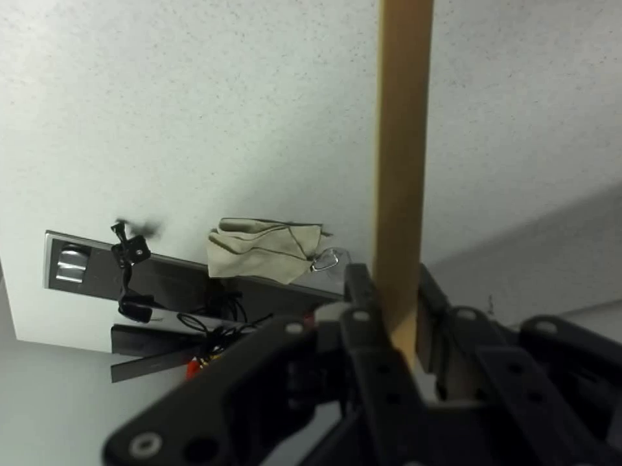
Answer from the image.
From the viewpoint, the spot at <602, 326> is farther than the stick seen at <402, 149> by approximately 38.2cm.
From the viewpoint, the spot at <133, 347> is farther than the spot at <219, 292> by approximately 43.8cm.
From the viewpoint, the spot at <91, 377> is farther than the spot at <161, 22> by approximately 127.1cm.
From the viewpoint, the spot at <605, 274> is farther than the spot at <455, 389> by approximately 39.8cm.
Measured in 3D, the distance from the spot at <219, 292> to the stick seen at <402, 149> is 80.2cm.
